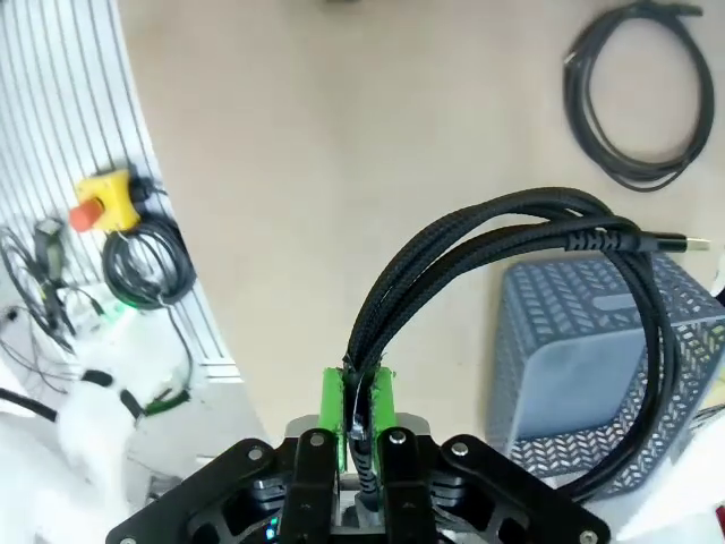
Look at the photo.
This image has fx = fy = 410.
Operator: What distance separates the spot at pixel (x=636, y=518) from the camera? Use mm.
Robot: About 771mm.
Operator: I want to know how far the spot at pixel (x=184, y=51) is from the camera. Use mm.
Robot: About 280mm.
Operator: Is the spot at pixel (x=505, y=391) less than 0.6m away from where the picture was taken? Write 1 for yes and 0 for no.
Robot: 1
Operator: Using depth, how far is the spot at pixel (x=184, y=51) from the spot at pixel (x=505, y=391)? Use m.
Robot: About 0.416m.
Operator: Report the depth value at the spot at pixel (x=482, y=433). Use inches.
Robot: About 20.2in.
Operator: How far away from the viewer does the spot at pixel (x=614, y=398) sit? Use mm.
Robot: About 471mm.
